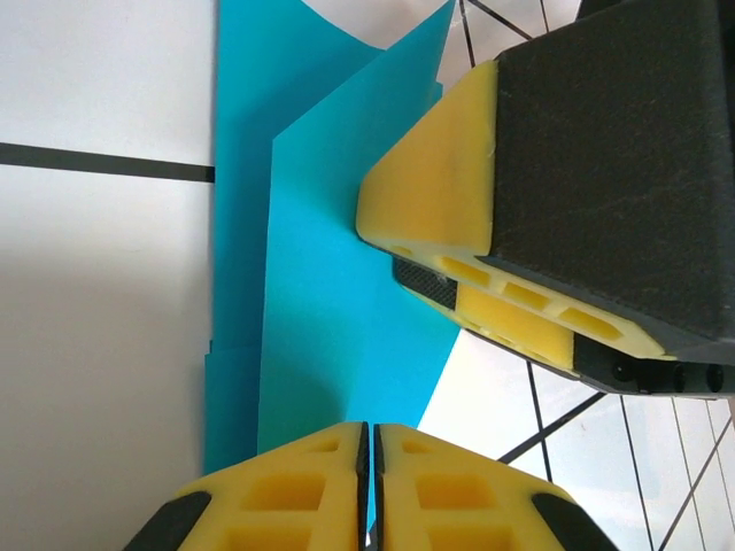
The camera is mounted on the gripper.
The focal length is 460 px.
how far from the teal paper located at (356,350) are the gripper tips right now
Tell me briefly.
Close to 3 cm.
